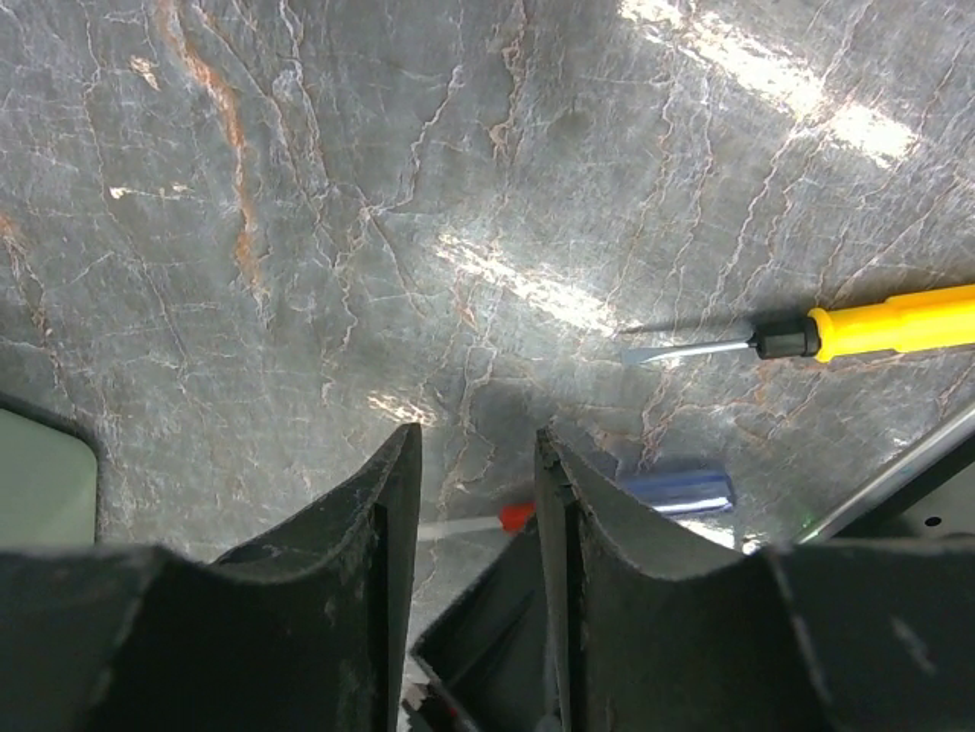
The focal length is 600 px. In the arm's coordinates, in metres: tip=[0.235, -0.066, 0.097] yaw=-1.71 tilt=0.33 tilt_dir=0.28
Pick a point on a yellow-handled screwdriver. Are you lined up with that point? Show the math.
Yellow-handled screwdriver: at (936, 319)
Spot straight below the gripper: (509, 285)
Gap right in the picture ~ 0.144 m
Gap up in the picture ~ 0.002 m
Picture right, in the arm's axes = (cos(yaw), sin(yaw)) = (cos(-1.71), sin(-1.71)) = (-0.139, -0.990)
Picture up, in the arm's axes = (-sin(yaw), cos(yaw)) = (0.990, -0.139)
Move = gap right * picture right + gap up * picture up = 0.144 * (-0.139, -0.990) + 0.002 * (0.990, -0.139) = (-0.018, -0.143) m
New position = tip + move = (0.235, -0.066) + (-0.018, -0.143) = (0.217, -0.209) m
Distance to move = sqrt((-0.018)**2 + (-0.143)**2) = 0.144 m
Lined up (within 0.02 m)? 0.144 >= 0.02, so no
